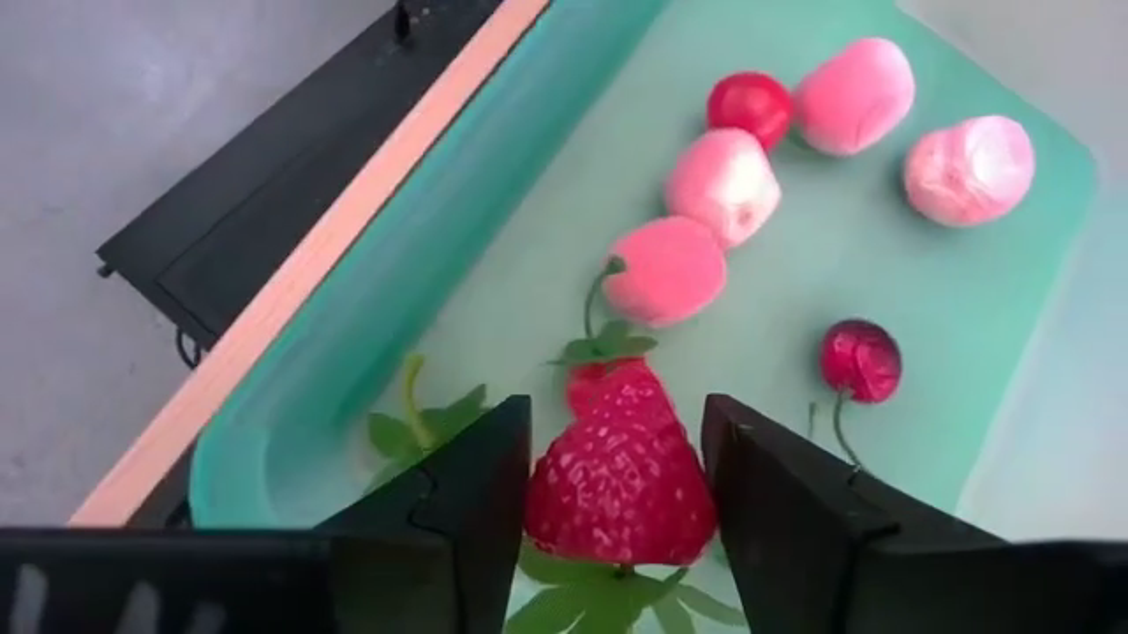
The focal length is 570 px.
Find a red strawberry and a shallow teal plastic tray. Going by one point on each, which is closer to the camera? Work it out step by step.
Red strawberry: pixel (621, 509), depth ≈ 8.7 cm
Shallow teal plastic tray: pixel (460, 279), depth ≈ 15.9 cm
Comparison: 8.7 < 15.9
Closer: red strawberry
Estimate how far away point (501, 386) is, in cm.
15.8
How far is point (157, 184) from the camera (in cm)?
95.5
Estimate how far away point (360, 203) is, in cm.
15.7
